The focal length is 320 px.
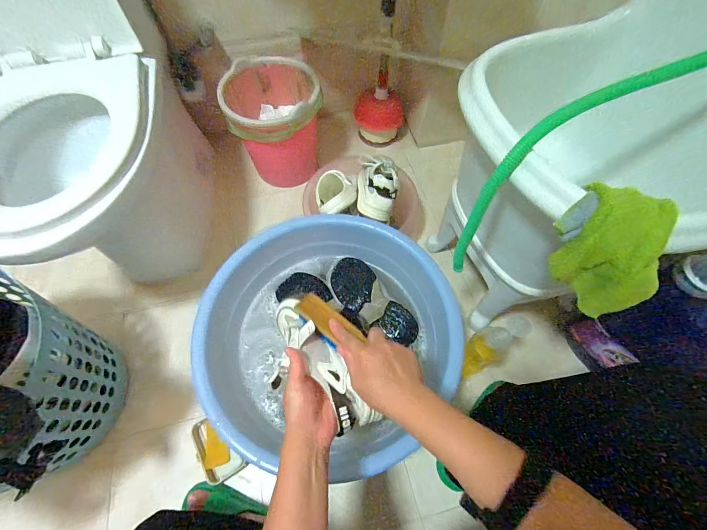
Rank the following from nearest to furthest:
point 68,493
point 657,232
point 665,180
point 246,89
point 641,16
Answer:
point 657,232 → point 641,16 → point 665,180 → point 68,493 → point 246,89

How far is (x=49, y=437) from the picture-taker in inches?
20.23

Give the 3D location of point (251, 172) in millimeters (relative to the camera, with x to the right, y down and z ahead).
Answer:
(-317, -288, 989)

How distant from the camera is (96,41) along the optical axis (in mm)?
617

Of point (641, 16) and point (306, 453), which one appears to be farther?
point (641, 16)

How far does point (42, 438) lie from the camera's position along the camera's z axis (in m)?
0.501

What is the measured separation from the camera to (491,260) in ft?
2.042

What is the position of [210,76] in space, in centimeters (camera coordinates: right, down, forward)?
(-39.4, -51.9, 87.2)

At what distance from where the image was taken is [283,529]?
1.046 feet

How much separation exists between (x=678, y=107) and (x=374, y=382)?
0.663m

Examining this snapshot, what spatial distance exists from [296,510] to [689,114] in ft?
2.627

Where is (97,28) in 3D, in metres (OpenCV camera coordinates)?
(-0.490, -0.453, 0.608)

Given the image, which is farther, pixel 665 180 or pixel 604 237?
pixel 665 180

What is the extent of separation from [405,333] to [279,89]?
2.533 feet

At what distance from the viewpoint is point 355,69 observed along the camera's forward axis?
0.963m

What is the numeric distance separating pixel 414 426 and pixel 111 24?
870 millimetres

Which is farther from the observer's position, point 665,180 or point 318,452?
point 665,180

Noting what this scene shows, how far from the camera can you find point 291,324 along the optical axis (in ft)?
1.656

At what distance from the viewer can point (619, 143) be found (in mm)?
612

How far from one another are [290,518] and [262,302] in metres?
0.483

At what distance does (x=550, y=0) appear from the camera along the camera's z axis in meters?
0.722

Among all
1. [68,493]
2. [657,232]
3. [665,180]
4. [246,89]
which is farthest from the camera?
[246,89]

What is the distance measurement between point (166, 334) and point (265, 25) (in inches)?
34.02
